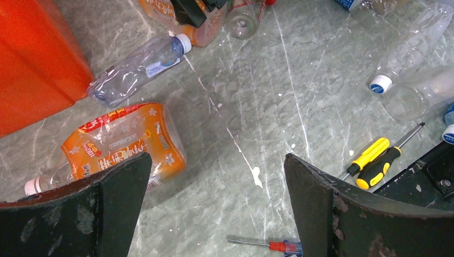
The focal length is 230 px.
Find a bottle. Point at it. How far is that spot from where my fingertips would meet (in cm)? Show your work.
Where the fingertips would meet: pixel (216, 157), depth ≈ 14.9 cm
Bottle: pixel (115, 85), depth ≈ 34.4 cm
Ahead = object depth − fingertip depth = 34.4 − 14.9 = 19.5 cm
Right of the fingertips ≈ -15.9 cm
Down from the fingertips ≈ -8.4 cm
Straight-line distance = √(ahead² + right² + down²) = √(19.5² + (-15.9)² + (-8.4)²) = 26.5 cm
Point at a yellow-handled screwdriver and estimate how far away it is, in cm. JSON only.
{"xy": [372, 174], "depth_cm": 36.5}
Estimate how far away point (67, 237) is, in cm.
7.2
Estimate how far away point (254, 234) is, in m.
0.344
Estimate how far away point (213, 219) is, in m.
0.343
